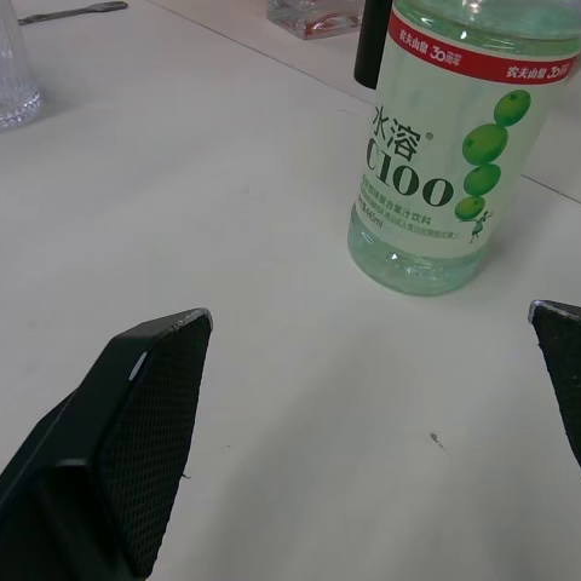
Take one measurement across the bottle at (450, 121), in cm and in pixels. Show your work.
Real size ≈ 5.9 cm
Edge pixels: (378, 87), (525, 158)
Size in the image = √((525 - 378)² + (158 - 87)²) = 163 px
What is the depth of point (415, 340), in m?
0.190
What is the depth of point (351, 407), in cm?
16.6
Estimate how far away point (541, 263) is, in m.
0.233
